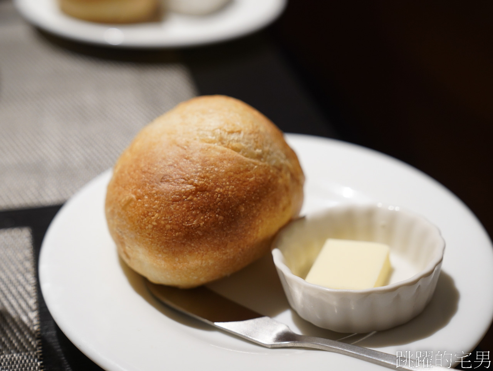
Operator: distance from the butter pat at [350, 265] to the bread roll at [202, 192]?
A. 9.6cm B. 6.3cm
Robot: B
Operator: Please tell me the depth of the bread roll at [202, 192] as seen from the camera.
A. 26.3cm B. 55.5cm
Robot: A
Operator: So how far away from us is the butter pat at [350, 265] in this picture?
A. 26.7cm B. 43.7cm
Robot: A
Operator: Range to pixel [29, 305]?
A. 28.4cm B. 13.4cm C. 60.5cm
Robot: A
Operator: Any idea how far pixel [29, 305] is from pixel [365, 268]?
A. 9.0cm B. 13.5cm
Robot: B
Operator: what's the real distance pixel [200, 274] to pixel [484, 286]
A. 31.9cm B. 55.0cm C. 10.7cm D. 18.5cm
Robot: C
